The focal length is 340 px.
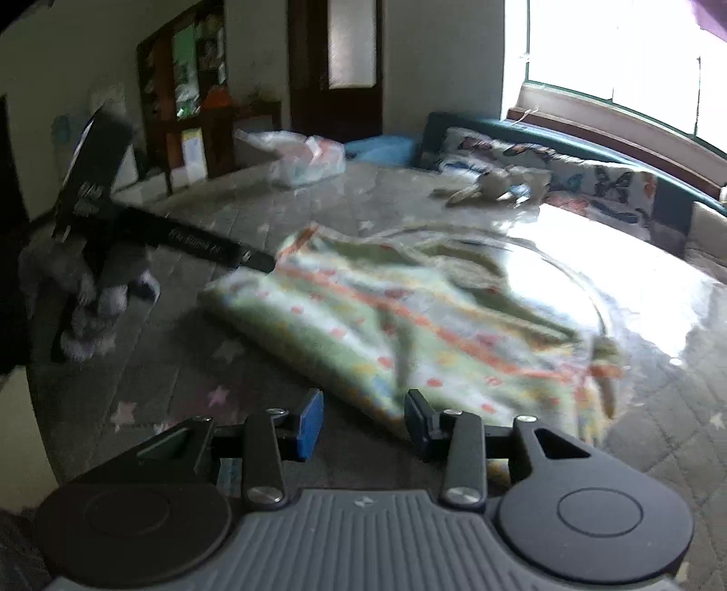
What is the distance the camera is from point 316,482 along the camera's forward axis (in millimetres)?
162

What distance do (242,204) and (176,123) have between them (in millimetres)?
2425

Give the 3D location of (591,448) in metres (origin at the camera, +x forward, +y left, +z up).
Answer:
(0.065, -0.057, -0.033)

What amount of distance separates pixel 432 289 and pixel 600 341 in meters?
0.150

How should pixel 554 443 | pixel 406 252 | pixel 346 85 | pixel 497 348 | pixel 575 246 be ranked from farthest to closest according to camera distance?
pixel 346 85
pixel 575 246
pixel 406 252
pixel 497 348
pixel 554 443

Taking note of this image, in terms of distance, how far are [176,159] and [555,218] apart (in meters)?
4.249

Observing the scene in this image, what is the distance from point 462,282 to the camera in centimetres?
28.9

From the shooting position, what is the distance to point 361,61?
2.064 metres

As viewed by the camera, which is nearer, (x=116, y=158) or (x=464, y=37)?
(x=116, y=158)

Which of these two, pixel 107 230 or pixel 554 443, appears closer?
pixel 554 443

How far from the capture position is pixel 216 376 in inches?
8.61

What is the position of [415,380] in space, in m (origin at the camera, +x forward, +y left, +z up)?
(0.196, -0.031, -0.038)

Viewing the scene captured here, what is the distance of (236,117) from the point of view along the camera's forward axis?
212.0 cm

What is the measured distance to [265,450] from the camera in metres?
0.071

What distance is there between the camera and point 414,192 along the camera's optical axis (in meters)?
0.522

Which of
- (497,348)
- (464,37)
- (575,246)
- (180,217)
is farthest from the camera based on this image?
(464,37)

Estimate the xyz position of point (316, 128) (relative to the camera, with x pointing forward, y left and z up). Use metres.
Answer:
(2.465, 0.385, 1.538)

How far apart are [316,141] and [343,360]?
1.638ft

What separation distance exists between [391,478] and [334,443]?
0.126 ft

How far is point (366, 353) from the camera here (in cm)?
21.3

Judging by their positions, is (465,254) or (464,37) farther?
(464,37)

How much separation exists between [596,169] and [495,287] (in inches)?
60.00

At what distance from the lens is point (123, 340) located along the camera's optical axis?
244 mm
